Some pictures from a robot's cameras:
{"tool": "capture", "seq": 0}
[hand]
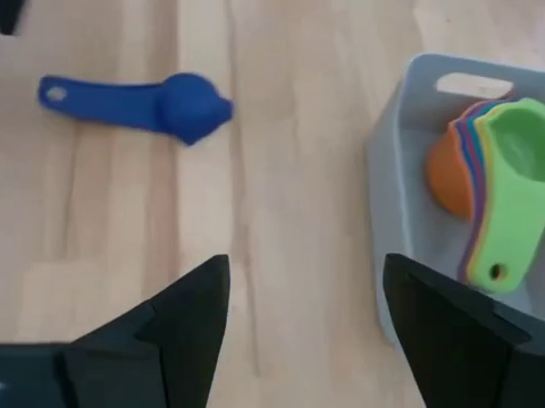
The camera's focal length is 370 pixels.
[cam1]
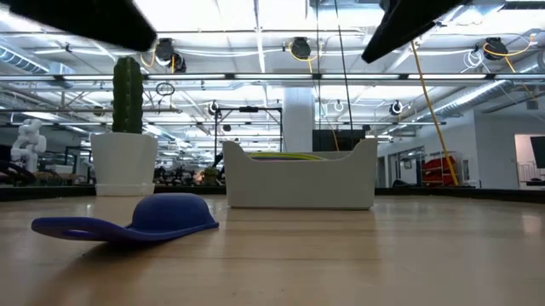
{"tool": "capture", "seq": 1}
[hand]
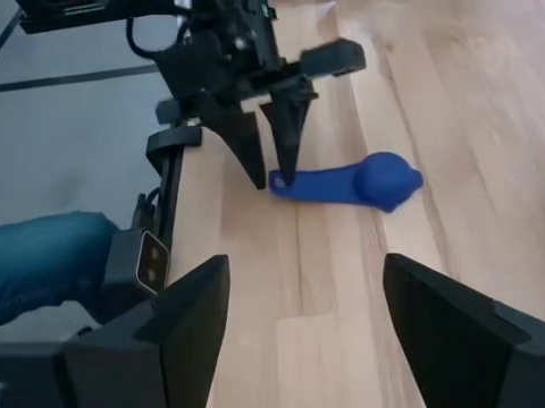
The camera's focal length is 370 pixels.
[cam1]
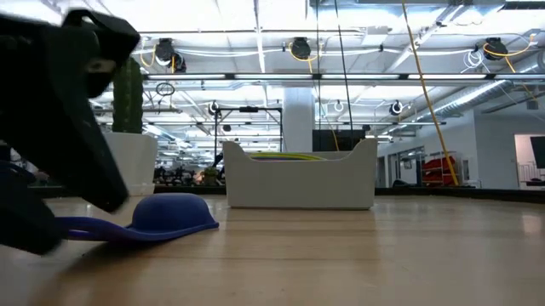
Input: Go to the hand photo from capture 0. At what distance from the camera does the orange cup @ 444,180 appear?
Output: Estimated at 10.8 inches.
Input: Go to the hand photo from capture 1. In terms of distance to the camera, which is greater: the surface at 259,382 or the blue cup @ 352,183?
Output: The blue cup @ 352,183 is further away.
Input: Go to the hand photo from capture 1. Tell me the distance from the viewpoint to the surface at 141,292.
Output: About 10.3 inches.
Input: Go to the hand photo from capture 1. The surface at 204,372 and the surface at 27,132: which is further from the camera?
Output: The surface at 27,132 is farther.
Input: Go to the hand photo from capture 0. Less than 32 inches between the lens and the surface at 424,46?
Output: Yes.
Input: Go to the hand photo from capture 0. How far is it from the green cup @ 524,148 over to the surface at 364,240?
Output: Roughly 4.9 inches.
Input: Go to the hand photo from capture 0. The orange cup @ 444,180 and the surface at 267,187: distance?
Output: Roughly 5.2 inches in a straight line.
